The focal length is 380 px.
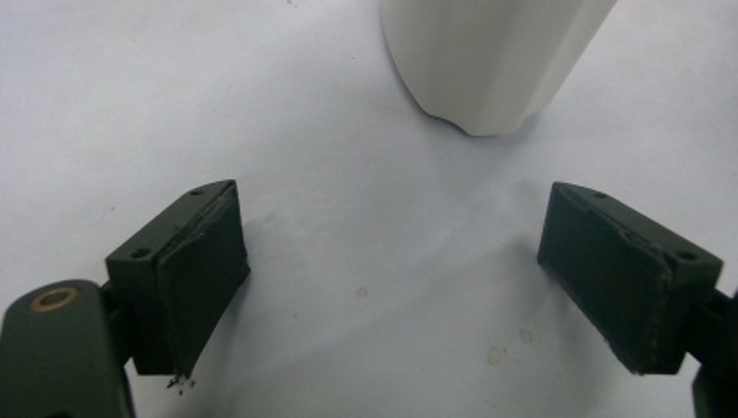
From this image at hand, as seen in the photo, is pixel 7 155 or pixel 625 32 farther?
pixel 625 32

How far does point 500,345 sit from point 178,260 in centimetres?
8.0

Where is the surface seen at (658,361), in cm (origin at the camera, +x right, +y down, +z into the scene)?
(4.9, 2.6, 6.4)

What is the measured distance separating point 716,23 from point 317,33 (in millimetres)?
152

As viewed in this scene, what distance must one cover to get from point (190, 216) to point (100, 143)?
2.71 inches

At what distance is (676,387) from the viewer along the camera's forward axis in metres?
0.088

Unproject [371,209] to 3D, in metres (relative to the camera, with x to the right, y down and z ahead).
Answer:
(0.001, 0.000, 0.112)

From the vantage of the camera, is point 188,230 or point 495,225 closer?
point 188,230

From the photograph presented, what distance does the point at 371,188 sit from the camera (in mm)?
115

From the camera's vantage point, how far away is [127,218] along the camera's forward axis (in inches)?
4.30

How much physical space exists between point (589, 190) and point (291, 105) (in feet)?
0.299

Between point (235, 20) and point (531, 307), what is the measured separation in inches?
5.53

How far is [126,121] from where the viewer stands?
12.2 cm

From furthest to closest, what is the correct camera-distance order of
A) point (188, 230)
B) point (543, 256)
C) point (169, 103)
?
point (169, 103) → point (543, 256) → point (188, 230)

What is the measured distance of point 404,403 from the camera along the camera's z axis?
0.304 feet

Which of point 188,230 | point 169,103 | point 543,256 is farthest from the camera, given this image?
point 169,103

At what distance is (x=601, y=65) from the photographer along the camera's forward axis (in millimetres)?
135

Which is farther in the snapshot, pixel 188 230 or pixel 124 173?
pixel 124 173

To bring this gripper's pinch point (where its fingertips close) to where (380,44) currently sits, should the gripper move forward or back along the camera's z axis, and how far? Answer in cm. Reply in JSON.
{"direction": "forward", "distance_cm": 2.6}

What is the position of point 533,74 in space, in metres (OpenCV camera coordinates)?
(0.043, -0.035, 0.099)

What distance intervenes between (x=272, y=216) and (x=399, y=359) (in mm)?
53

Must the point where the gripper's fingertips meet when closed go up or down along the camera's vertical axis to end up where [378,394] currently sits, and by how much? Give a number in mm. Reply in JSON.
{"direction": "down", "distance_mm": 44}

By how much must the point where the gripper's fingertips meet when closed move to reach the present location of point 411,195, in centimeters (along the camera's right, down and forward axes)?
(0.3, -0.6, 0.3)

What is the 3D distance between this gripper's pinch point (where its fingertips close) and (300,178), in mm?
33

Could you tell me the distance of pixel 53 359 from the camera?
0.052 m

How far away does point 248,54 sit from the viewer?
0.440ft

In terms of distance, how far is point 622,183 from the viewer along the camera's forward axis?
0.117 m
